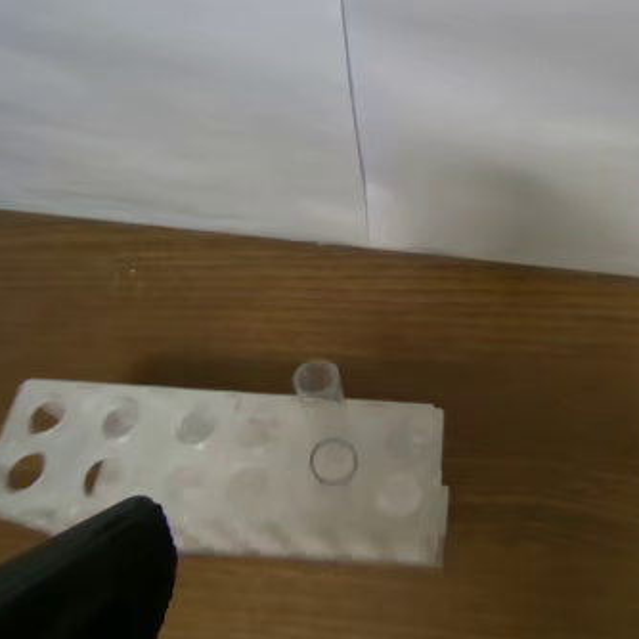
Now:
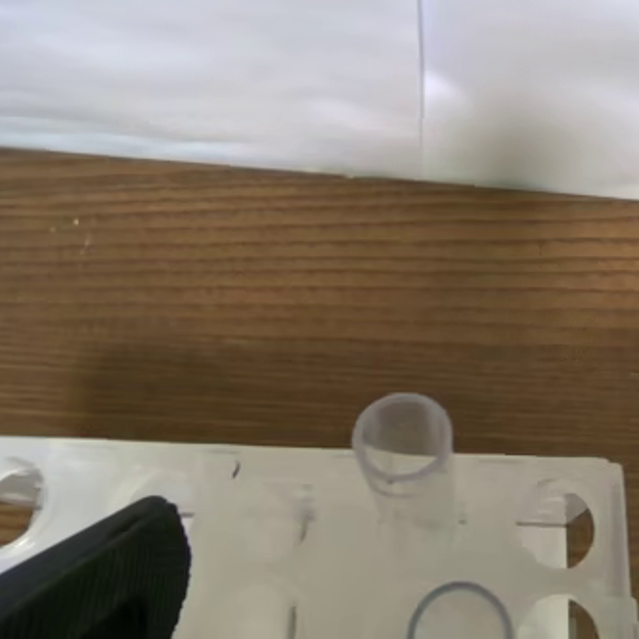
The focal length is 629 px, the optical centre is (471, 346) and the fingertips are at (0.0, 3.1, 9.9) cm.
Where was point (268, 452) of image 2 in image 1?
[255, 396]
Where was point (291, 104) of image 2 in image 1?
[274, 197]
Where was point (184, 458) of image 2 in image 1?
[211, 400]
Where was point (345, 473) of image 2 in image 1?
[295, 409]
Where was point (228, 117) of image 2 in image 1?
[237, 204]
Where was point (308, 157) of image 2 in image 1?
[291, 231]
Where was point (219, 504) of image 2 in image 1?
[230, 421]
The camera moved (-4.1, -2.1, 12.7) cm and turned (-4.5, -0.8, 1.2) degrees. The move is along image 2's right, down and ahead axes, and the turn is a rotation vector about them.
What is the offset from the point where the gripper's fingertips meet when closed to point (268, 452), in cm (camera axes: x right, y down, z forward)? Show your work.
Same point in image 1: (255, 396)
Lens distortion: small
Corrected for the turn = (255, 396) rotated by (4.5, 0.8, -1.2) degrees = (266, 351)
Shift in y = 351 - 452 = -101 px
Pixels from centre = 351 - 346 = 5 px
Depth = (focal length * move down - pixels from centre * move ahead) / shift = (629 * (-2.1) - 5 * 12.7) / (-101) = (-1320.9 - 63.5) / (-101) = -1384.4 / (-101) = 13.7 cm
Right of the camera = (x - centre x) * depth / focal length = (268 - 471) * 13.7 / 629 = -4.4 cm
Down from the camera = (y - centre y) * depth / focal length = (452 - 346) * 13.7 / 629 = 2.3 cm
From the fingertips = (right, down, depth) - fingertips = (-4.4, 2.3, 13.7) - (0.0, 3.1, 9.9) = (-4.4, -0.8, 3.8) cm
Between the fingers? no
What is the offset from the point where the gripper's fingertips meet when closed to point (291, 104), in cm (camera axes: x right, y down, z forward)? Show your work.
Same point in image 1: (274, 197)
Lens distortion: small
Corrected for the turn = (274, 197) rotated by (4.5, 0.8, -1.2) degrees = (276, 149)
Shift in y = 149 - 104 = 45 px
Pixels from centre = 149 - 346 = -197 px
Depth = (focal length * move down - pixels from centre * move ahead) / shift = (629 * (-2.1) - (-197) * 12.7) / 45 = (-1320.9 - (-2501.9)) / 45 = 1181 / 45 = 26.2 cm
Right of the camera = (x - centre x) * depth / focal length = (291 - 471) * 26.2 / 629 = -7.5 cm
Down from the camera = (y - centre y) * depth / focal length = (104 - 346) * 26.2 / 629 = -10.1 cm
From the fingertips = (right, down, depth) - fingertips = (-7.5, -10.1, 26.2) - (0.0, 3.1, 9.9) = (-7.5, -13.2, 16.3) cm
Between the fingers? no
